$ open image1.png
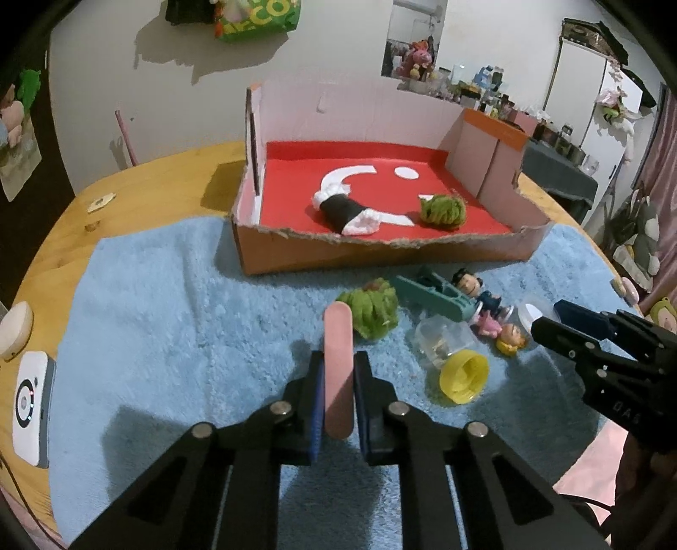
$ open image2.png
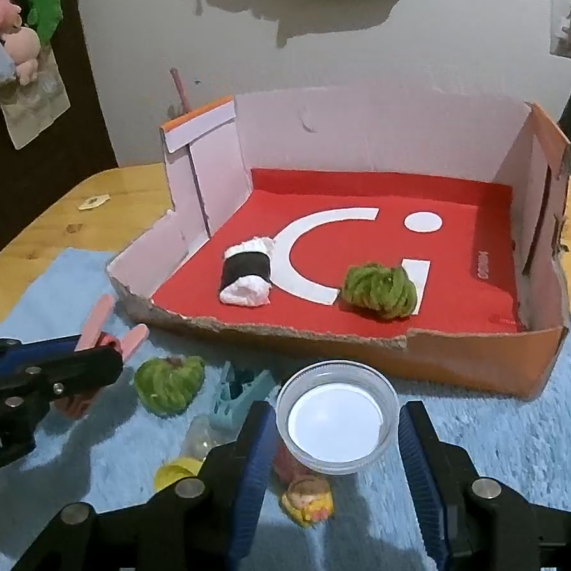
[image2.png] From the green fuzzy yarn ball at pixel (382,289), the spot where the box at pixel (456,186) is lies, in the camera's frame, 8.1 cm to the right, 9.8 cm up and 9.8 cm forward.
